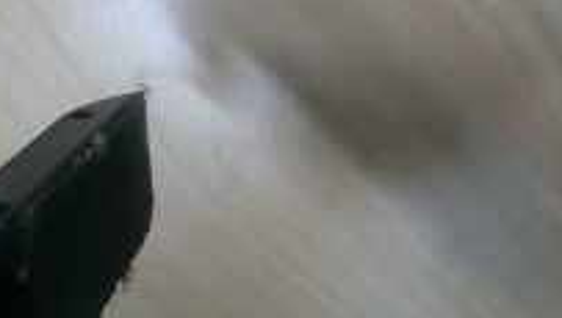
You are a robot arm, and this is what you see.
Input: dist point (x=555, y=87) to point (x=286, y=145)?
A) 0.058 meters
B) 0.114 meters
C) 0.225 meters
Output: A) 0.058 meters
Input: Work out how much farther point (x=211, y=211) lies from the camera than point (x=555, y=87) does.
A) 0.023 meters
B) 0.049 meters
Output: A) 0.023 meters
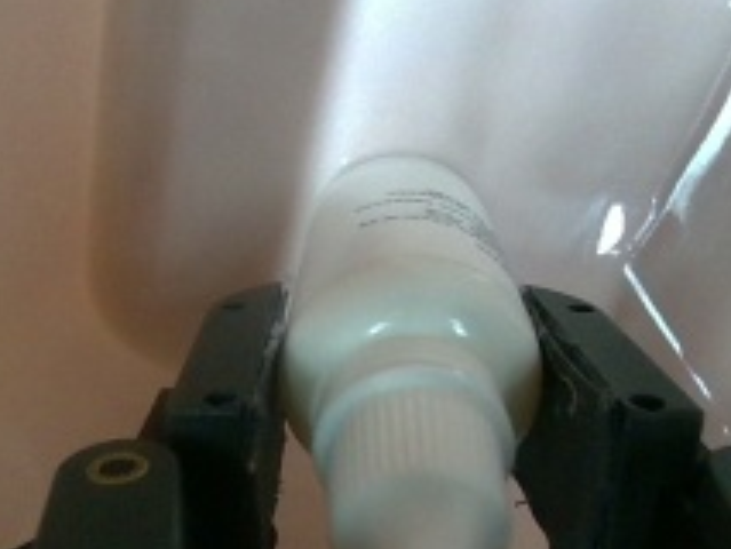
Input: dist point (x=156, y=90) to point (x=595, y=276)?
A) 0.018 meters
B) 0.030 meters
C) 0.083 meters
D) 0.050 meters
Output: C) 0.083 meters
